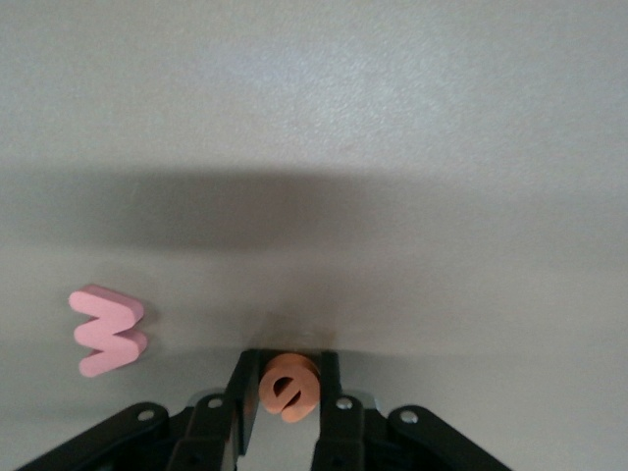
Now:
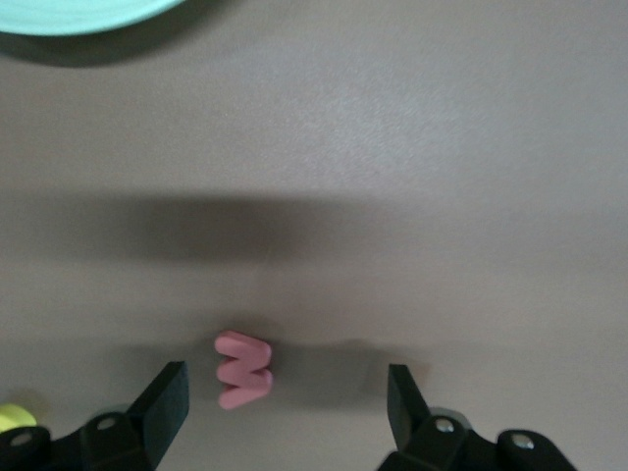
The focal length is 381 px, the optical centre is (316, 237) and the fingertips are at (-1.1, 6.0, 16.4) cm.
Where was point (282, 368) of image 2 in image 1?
[160, 333]
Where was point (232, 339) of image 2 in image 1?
[92, 294]
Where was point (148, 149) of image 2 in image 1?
out of view
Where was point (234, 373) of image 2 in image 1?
[95, 335]
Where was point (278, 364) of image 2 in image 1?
[155, 328]
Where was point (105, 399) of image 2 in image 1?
out of view
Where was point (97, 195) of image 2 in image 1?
out of view
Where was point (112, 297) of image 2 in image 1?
out of view
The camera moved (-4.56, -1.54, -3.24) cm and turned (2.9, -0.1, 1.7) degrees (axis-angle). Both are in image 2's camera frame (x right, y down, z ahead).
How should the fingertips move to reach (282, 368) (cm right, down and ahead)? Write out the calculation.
In image 1: (160, 333)
Lens distortion: small
Without the rotation = (160, 333) rotated by (-2.9, 0.1, -1.7) degrees = (162, 358)
Shift in x = 162 - 282 = -120 px
Pixels from centre = 162 - 316 = -154 px
Depth = (focal length * move right - pixels from centre * move ahead) / shift = (381 * (-4.56) - (-154) * (-3.24)) / (-120) = (-1737.36 - 498.96) / (-120) = -2236.32 / (-120) = 18.6 cm
Right of the camera = (x - centre x) * depth / focal length = (282 - 316) * 18.6 / 381 = -1.7 cm
Down from the camera = (y - centre y) * depth / focal length = (368 - 237) * 18.6 / 381 = 6.4 cm
Offset = (right, down, depth) - fingertips = (-1.7, 6.4, 18.6) - (-1.1, 6.0, 16.4) = (-0.6, 0.4, 2.2) cm
Between the fingers? no
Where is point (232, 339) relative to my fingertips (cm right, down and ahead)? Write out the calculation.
In image 1: (92, 294)
Lens distortion: small
Without the rotation = (92, 294) rotated by (-2.9, 0.1, -1.7) degrees = (93, 321)
Shift in x = 93 - 232 = -139 px
Pixels from centre = 93 - 316 = -223 px
Depth = (focal length * move right - pixels from centre * move ahead) / shift = (381 * (-4.56) - (-223) * (-3.24)) / (-139) = (-1737.36 - 722.52) / (-139) = -2459.88 / (-139) = 17.7 cm
Right of the camera = (x - centre x) * depth / focal length = (232 - 316) * 17.7 / 381 = -3.9 cm
Down from the camera = (y - centre y) * depth / focal length = (339 - 237) * 17.7 / 381 = 4.7 cm
Offset = (right, down, depth) - fingertips = (-3.9, 4.7, 17.7) - (-1.1, 6.0, 16.4) = (-2.8, -1.3, 1.3) cm
Between the fingers? maybe
